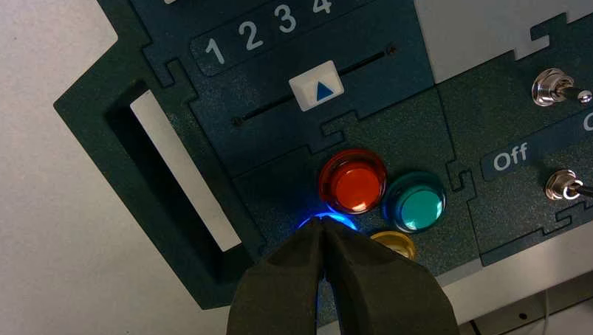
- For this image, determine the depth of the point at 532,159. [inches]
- ~6.2in
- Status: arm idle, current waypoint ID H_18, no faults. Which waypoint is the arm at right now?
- The arm is at waypoint H_18.
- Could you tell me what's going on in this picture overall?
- A dark control panel with a handle-like opening lies on a pale surface, seen at an angle. It has a slider with a numbered scale, a group of round coloured buttons and metal toggle switches. Dark gripper fingers reach in from the bottom and hide part of the button area.
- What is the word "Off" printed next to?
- The metal toggle switches
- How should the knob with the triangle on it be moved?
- Grip it lightly and slide it along its slot without lifting or twisting it.
